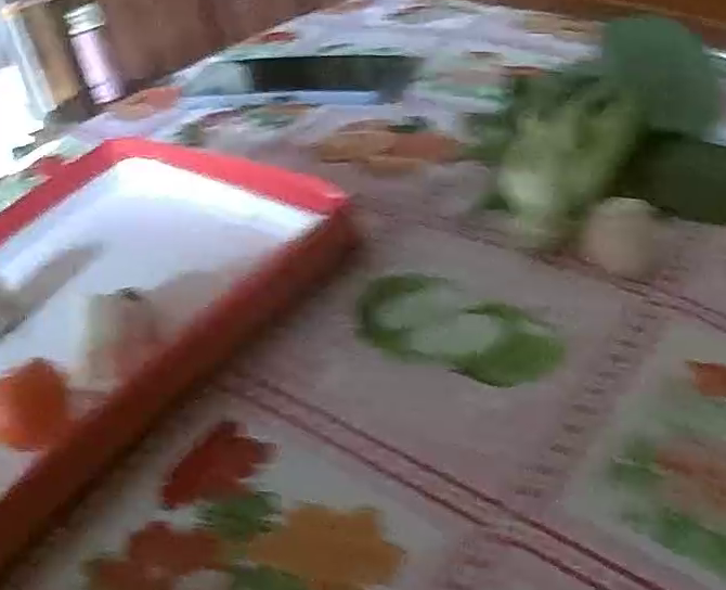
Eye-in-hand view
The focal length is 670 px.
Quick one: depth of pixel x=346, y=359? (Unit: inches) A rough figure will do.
It's about 9 inches away.
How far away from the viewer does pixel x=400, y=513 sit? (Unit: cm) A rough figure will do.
It's roughly 19 centimetres from the lens.
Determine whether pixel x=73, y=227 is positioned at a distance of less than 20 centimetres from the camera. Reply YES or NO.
NO.
